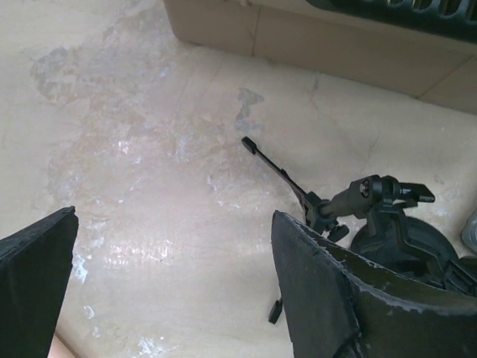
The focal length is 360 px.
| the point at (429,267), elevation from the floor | 20.5 cm |
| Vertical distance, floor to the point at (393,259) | 20.0 cm |
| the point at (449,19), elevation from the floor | 28.3 cm |
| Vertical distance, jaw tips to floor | 26.0 cm |
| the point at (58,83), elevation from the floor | 0.0 cm |
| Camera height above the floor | 40.9 cm |
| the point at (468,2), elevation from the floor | 28.5 cm |
